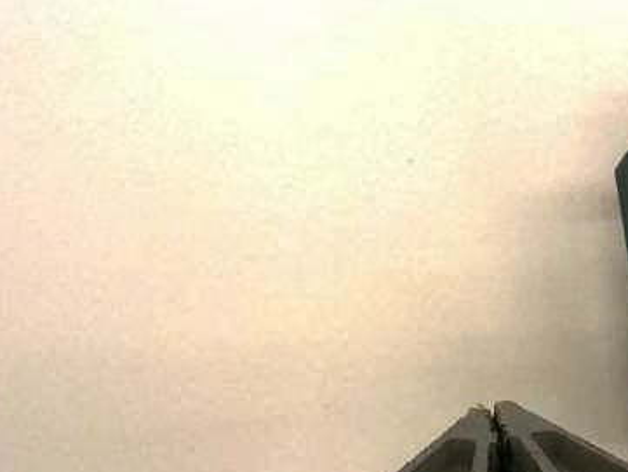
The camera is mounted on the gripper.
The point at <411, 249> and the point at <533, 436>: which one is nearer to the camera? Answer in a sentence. Comparing how far the point at <411, 249> and the point at <533, 436> are from the camera, the nearer is the point at <533, 436>.
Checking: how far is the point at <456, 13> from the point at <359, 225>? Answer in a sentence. The vector from the point at <456, 13> to the point at <359, 225> has a length of 13cm.
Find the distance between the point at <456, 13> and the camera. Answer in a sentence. The point at <456, 13> is at a depth of 42cm.
